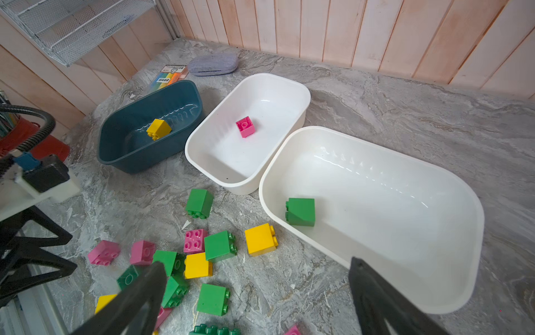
Is the yellow lego near (x=260, y=239) or the green brick near (x=201, y=198) located closer to the gripper's fingertips?
the yellow lego

Answer left or right: which side of the green lego near (x=220, y=248) is the hand on in the photo?
right

